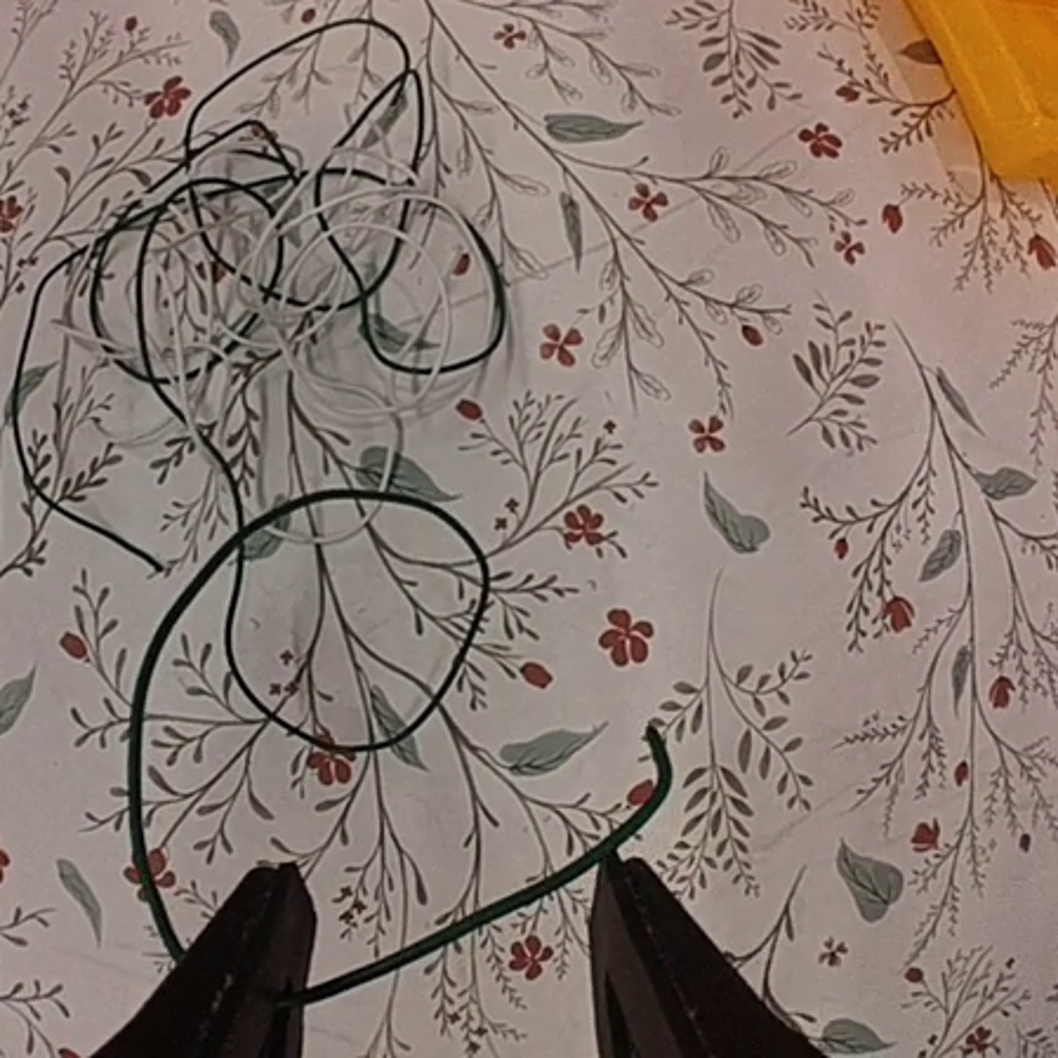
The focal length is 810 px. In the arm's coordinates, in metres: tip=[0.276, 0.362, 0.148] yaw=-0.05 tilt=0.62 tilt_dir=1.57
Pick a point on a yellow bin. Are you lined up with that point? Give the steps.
Yellow bin: pixel (1056, 22)
Where the gripper would land if lowered straight down: (461, 747)
Offset right in the picture ≈ 0.306 m
Offset up in the picture ≈ 0.301 m
Picture right, in the arm's axes = (cos(yaw), sin(yaw)) = (cos(-0.05), sin(-0.05)) = (0.999, -0.050)
Picture up, in the arm's axes = (-sin(yaw), cos(yaw)) = (0.050, 0.999)
Move = offset right * picture right + offset up * picture up = 0.306 * (0.999, -0.050) + 0.301 * (0.050, 0.999) = (0.321, 0.285) m
Target = tip + move = (0.276, 0.362) + (0.321, 0.285) = (0.597, 0.647) m
Length of the move = sqrt(0.321^2 + 0.285^2) = 0.429 m
Lined up (within 0.02 m)? 0.429 >= 0.02, so no
